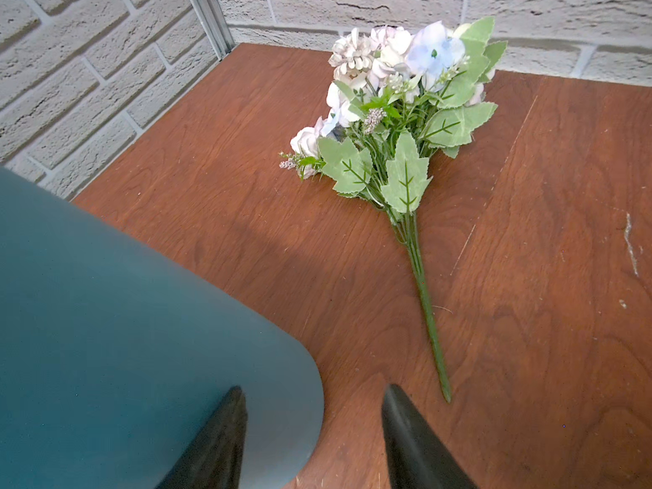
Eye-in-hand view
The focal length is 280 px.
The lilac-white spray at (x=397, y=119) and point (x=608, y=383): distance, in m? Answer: Around 0.229 m.
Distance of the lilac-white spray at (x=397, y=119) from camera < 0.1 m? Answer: No.
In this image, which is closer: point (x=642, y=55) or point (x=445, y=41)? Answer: Point (x=445, y=41), I think.
